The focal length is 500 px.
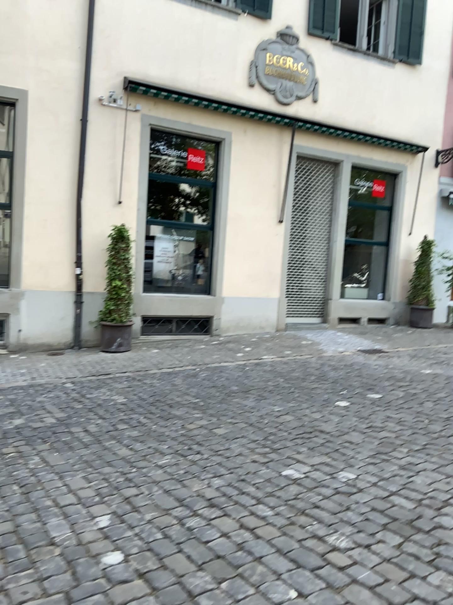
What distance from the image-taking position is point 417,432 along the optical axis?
419cm

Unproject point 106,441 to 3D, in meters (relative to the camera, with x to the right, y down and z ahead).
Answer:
(-0.99, 1.15, 4.08)

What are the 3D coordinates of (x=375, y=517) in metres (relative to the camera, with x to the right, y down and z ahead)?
(0.81, 1.19, 2.74)

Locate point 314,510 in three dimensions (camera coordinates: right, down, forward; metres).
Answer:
(0.49, 1.19, 2.83)

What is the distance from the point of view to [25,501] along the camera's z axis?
3029 mm

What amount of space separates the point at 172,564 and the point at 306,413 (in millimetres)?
2649

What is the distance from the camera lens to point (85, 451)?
387cm

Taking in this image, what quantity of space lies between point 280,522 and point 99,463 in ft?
5.00

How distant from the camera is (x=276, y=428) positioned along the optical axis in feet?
14.3

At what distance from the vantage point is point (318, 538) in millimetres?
2531

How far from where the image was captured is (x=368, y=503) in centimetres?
291

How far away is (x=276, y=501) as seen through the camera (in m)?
2.96

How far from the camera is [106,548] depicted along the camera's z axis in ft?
8.14

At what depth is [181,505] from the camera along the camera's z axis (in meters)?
2.92
